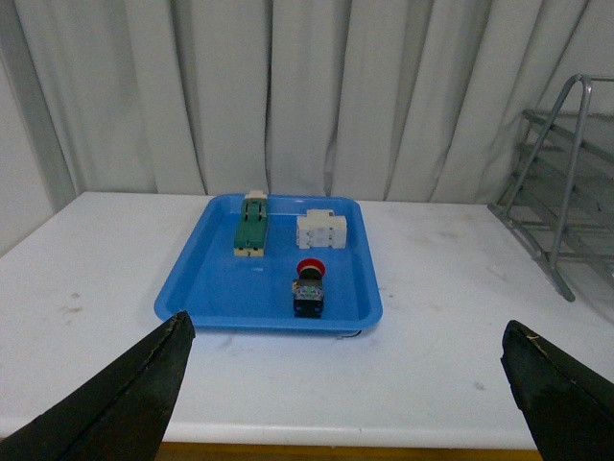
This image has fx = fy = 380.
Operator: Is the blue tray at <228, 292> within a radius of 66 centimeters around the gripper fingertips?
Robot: yes
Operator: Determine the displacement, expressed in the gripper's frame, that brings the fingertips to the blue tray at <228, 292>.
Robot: left 11.2 centimeters, down 24.9 centimeters, forward 32.6 centimeters
